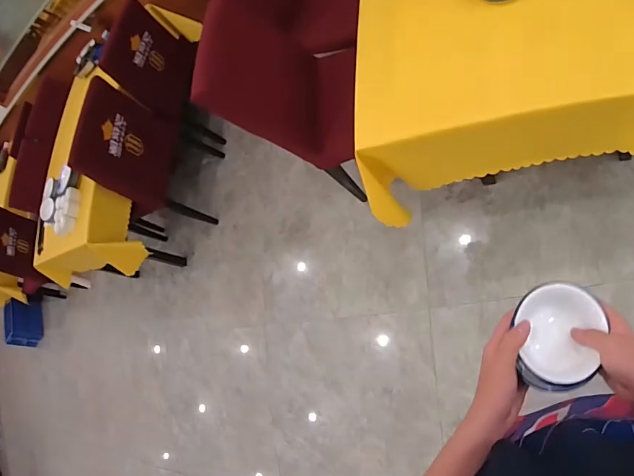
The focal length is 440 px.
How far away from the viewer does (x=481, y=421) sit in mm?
408

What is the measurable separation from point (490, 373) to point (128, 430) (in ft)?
7.992

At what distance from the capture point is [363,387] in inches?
64.66

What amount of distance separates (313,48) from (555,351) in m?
1.404

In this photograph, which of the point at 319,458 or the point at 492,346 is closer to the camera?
the point at 492,346

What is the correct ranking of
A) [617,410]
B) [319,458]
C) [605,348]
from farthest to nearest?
[319,458] > [617,410] > [605,348]

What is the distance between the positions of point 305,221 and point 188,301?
0.838m

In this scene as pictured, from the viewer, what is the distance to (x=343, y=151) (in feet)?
5.018

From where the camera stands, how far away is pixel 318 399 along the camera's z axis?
5.686 ft

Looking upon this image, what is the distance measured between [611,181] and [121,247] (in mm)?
2087

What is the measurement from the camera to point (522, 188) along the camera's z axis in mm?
1485

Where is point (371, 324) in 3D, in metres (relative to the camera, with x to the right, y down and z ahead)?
(0.206, 0.333, 1.686)

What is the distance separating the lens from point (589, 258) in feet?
4.266

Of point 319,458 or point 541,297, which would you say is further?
point 319,458

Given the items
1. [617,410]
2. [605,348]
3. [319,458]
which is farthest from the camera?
[319,458]

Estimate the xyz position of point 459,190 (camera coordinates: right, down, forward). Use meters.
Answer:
(0.550, -0.186, 1.650)

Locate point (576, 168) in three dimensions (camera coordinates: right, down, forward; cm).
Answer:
(91.8, -26.1, 137.9)

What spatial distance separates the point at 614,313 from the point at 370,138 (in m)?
0.714

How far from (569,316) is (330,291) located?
4.643 feet

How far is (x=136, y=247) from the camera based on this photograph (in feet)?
6.254

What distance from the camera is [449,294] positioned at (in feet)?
5.161

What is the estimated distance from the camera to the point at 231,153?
7.898 ft
